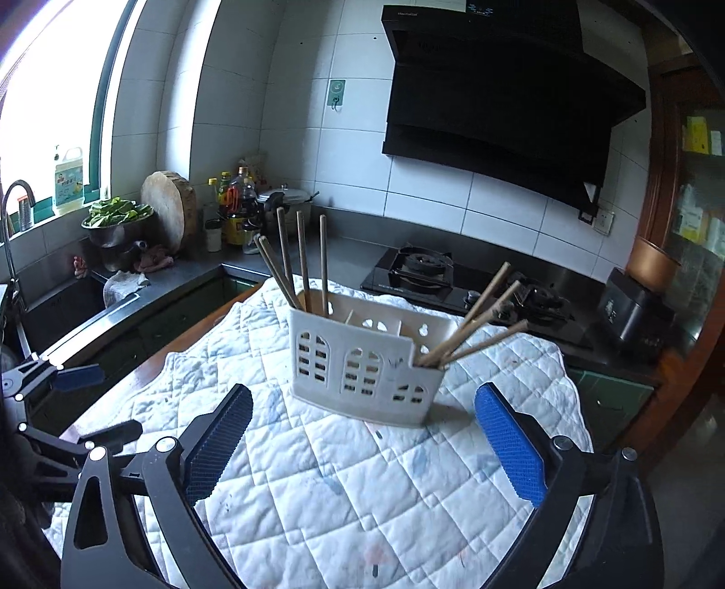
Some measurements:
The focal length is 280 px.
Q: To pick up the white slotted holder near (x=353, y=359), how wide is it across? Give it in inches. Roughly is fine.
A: 7
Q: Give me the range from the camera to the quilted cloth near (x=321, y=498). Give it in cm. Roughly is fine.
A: 24
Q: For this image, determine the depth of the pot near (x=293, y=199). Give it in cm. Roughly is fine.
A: 99
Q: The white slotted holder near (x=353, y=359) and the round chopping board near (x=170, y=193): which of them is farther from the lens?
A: round chopping board
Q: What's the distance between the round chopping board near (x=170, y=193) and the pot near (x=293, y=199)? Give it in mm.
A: 468
